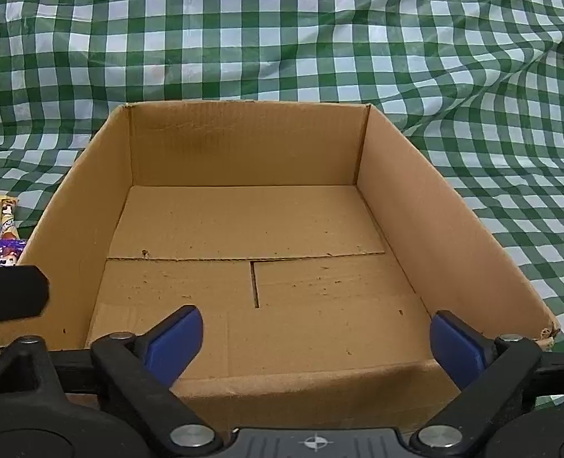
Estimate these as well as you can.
The distance from the camera to the point at column 187, row 249 is 39 centimeters.
The distance from the camera to the point at column 356, row 143 is 47 centimeters.
The distance from the camera to the point at column 510, row 345 is 9 centimeters.
The distance from the camera to the point at column 531, row 253 is 46 centimeters.
The distance from the camera to the point at column 97, row 267 is 34 centimeters.
The distance from the camera to the point at column 48, row 207 is 23 centimeters.
The camera is separated from the point at column 517, row 241 by 48 centimeters.
